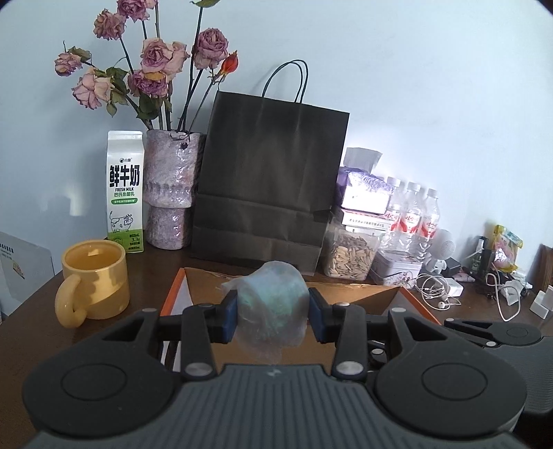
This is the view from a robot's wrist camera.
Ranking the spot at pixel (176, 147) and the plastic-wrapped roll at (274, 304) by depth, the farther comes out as the spot at pixel (176, 147).
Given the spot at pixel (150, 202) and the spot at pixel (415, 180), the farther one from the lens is the spot at pixel (415, 180).
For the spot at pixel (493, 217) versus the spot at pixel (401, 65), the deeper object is the spot at pixel (493, 217).
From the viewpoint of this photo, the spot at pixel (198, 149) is 46.4 centimeters away.
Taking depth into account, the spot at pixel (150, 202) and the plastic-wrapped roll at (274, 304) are 41.5 centimeters apart.
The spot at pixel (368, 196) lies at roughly 45.6 centimeters from the camera.
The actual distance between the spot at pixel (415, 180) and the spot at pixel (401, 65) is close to 29.9 centimeters.
